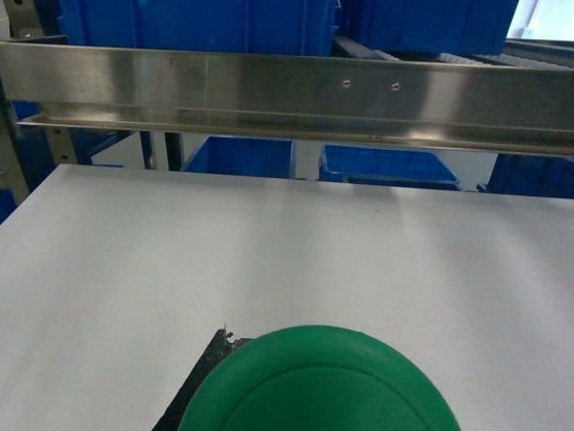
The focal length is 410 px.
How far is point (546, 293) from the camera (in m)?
0.457
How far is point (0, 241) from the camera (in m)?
0.511
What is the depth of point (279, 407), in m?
0.067
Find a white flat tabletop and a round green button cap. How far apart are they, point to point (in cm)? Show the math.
White flat tabletop: at (224, 253), depth ~ 49.9 cm
Round green button cap: at (323, 410), depth ~ 6.6 cm
Gap in the image plane ~ 4.9 cm
Depth gap = 49.9 - 6.6 = 43.3 cm
Straight-line distance = sqrt(gap in the image plane**2 + depth gap**2) = sqrt(4.9**2 + 43.3**2) = 43.6 cm
